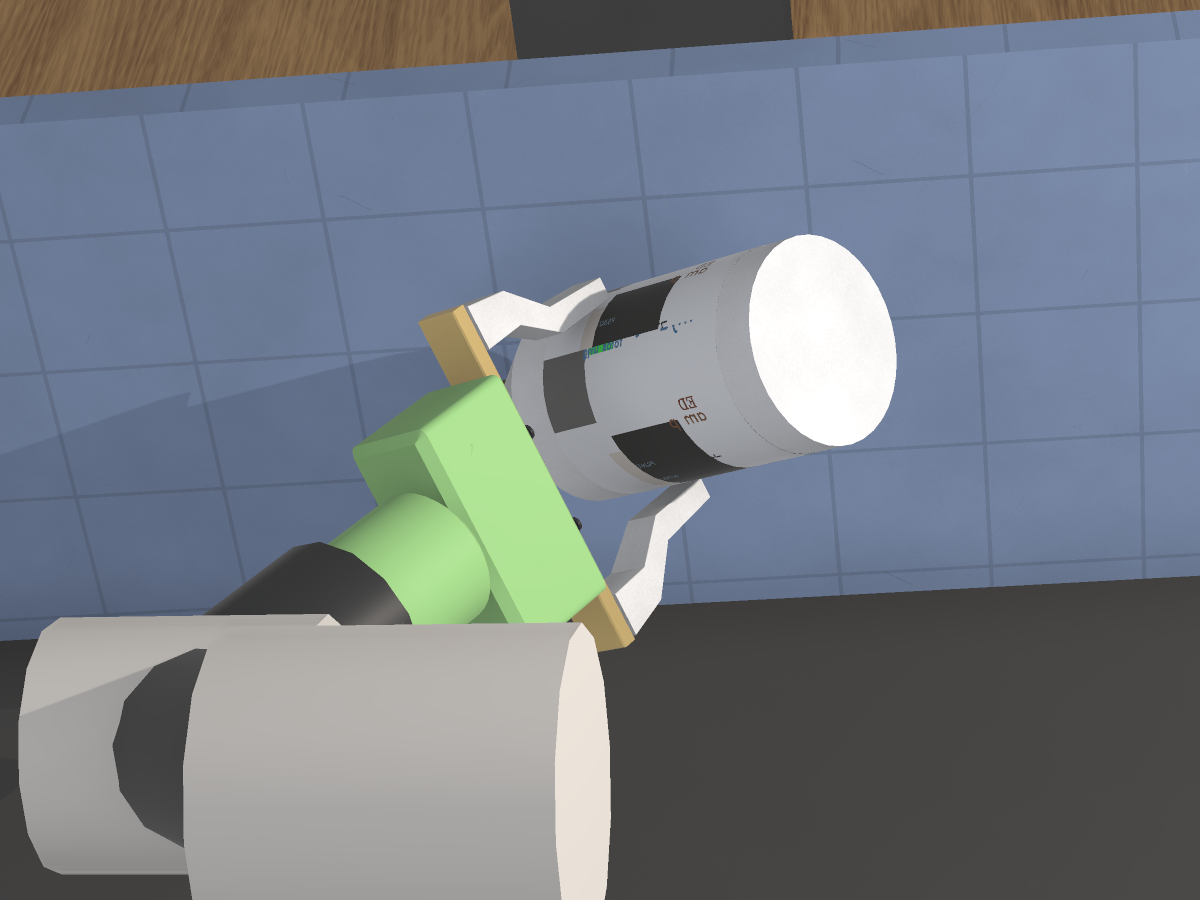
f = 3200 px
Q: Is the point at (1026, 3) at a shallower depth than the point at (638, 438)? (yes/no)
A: No.
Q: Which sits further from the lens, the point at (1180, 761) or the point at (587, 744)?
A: It would be the point at (1180, 761).
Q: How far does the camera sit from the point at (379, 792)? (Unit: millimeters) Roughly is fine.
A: Around 677 mm.
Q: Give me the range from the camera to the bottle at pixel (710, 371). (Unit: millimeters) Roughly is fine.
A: About 1015 mm from the camera.
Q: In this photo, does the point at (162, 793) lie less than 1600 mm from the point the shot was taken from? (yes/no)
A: Yes.
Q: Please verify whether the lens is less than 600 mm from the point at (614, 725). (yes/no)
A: No.
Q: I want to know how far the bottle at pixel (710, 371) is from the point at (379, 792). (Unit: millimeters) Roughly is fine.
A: Best guess: 361 mm.
